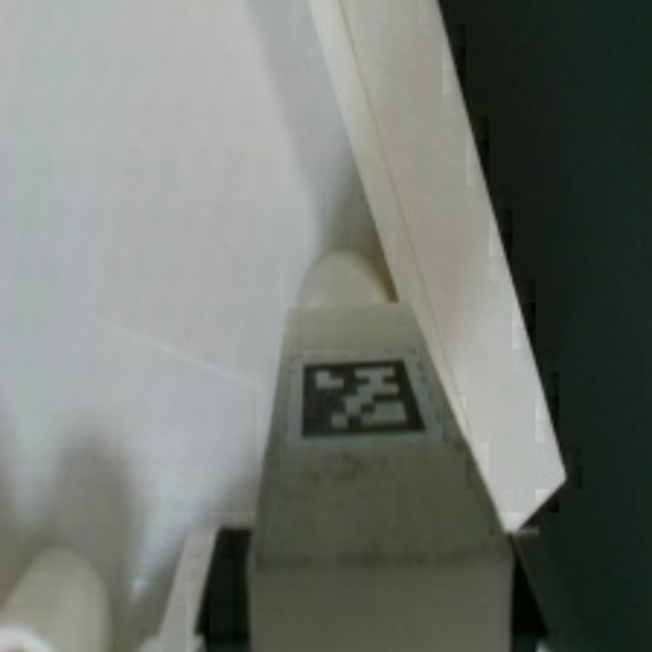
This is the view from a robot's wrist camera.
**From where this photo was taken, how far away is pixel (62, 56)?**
Maybe 0.141 m.

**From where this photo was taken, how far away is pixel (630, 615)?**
Maybe 0.170 m.

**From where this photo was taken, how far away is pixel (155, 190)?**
Maybe 0.147 m.

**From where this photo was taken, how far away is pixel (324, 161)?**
Maybe 0.146 m.

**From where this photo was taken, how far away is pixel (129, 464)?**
Maybe 0.160 m.

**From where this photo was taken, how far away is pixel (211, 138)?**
Maybe 0.145 m.

